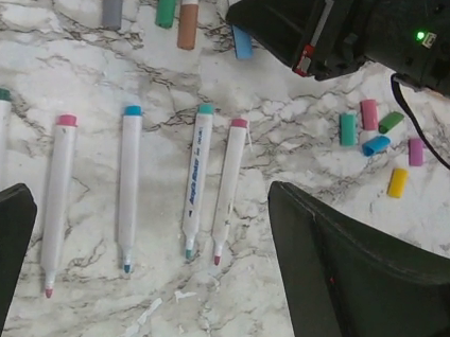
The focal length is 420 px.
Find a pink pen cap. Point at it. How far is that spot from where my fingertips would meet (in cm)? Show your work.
Where the fingertips would meet: at (150, 191), depth ≈ 14.9 cm
Pink pen cap: at (368, 105), depth ≈ 40.6 cm
Forward = object depth - fingertip depth = 40.6 - 14.9 = 25.7 cm
Right of the fingertips ≈ 20.1 cm
Down from the fingertips ≈ -5.3 cm
Total distance = √(forward² + right² + down²) = √(25.7² + 20.1² + (-5.3)²) = 33.1 cm
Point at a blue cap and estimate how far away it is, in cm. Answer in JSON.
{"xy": [132, 110], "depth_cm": 27.5}
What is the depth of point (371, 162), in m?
0.420
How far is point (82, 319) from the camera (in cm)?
26.8
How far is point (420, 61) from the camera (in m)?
0.211
